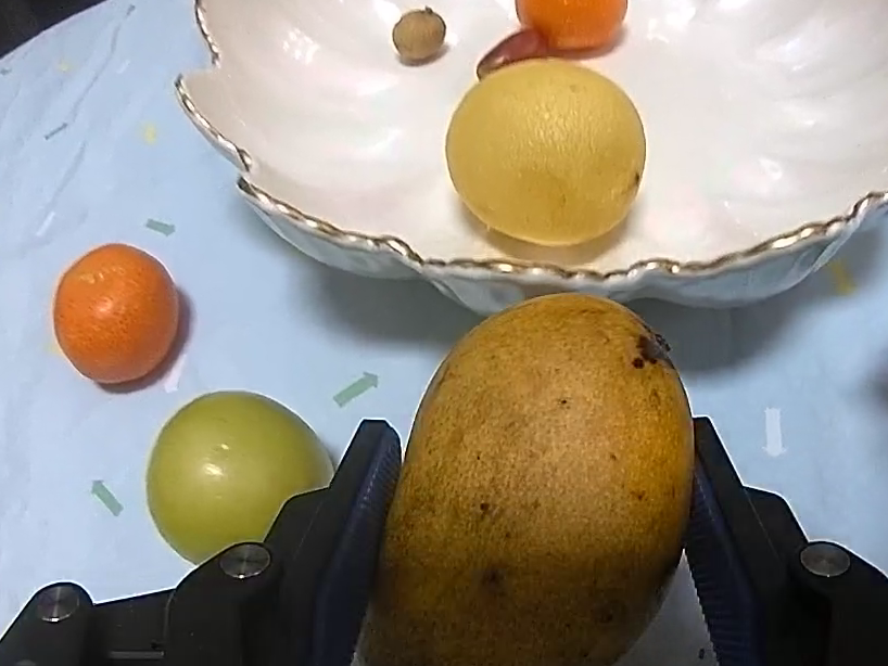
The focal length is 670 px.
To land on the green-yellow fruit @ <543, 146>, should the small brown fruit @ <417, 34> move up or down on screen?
down
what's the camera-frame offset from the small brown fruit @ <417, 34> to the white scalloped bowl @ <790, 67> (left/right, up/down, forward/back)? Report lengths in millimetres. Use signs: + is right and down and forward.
159, 13, -4
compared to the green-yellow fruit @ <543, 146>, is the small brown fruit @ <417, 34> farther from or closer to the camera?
farther
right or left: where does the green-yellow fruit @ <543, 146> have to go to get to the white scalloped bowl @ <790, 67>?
right
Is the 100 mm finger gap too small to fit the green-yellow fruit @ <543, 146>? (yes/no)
No.
